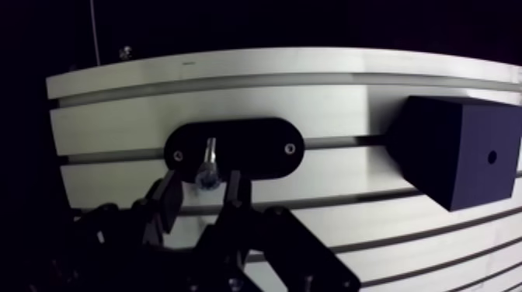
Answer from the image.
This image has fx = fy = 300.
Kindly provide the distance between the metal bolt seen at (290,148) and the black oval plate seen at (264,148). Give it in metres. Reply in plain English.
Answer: The estimated distance from the black oval plate seen at (264,148) to the metal bolt seen at (290,148) is 0.019 m.
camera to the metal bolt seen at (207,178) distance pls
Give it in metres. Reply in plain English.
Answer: The camera is separated from the metal bolt seen at (207,178) by 0.173 m.
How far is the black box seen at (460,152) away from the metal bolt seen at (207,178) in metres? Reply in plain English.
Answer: The real-world distance between the black box seen at (460,152) and the metal bolt seen at (207,178) is approximately 0.163 m.
